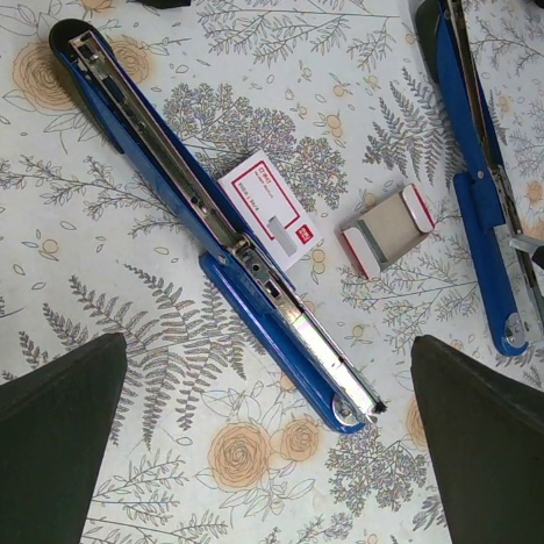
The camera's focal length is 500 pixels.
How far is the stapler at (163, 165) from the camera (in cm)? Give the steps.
Real size ≈ 28.5 cm
Endpoints: (56, 25), (361, 426)
Apparent size = √((361 − 56)² + (426 − 25)²) = 504 px
Depth = focal length × real size / apparent size = 500 × 28.5 / 504 = 28.3 cm
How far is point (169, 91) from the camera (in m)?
0.295
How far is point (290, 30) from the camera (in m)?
0.337
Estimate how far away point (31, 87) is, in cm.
26.1
